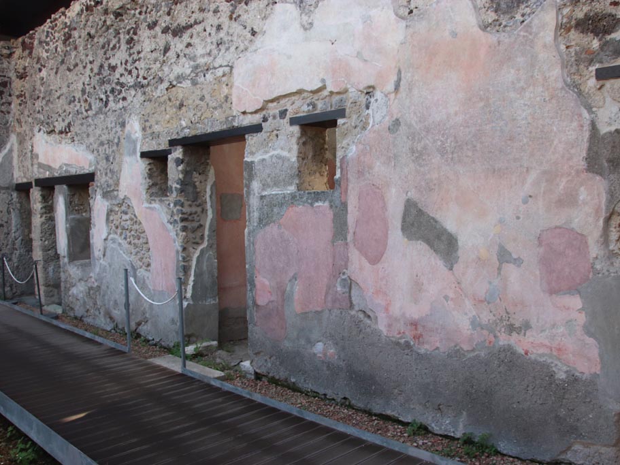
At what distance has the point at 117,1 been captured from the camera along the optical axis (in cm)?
605

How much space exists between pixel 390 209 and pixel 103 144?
4.24 m

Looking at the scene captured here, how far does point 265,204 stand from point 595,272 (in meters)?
2.53

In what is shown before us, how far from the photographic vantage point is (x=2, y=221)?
865cm

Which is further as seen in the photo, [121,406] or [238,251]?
[238,251]

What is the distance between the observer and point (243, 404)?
3.80 meters

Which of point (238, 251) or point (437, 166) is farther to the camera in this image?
point (238, 251)

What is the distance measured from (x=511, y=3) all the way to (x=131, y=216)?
4.53 m

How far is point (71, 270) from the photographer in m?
7.44

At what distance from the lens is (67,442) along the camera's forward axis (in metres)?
3.13

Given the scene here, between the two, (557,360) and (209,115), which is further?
(209,115)

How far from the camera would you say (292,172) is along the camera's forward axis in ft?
13.9

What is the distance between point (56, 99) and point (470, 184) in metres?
6.20

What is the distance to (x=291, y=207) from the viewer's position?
4248mm

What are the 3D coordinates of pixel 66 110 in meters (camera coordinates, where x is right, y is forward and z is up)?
(-3.15, 7.20, 1.58)

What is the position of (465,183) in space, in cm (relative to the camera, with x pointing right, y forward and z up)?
(90, 320, 28)

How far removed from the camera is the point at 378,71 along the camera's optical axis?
11.8 ft

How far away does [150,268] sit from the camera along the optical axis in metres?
5.93

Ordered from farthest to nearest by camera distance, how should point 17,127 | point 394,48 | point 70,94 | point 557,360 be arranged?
point 17,127, point 70,94, point 394,48, point 557,360

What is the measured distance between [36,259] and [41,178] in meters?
1.24

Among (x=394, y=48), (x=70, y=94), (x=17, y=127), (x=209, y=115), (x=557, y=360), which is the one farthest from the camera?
(x=17, y=127)

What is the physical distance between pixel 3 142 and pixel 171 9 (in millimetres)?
4830

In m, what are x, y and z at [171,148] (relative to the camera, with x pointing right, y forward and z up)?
(-1.36, 5.46, 0.82)
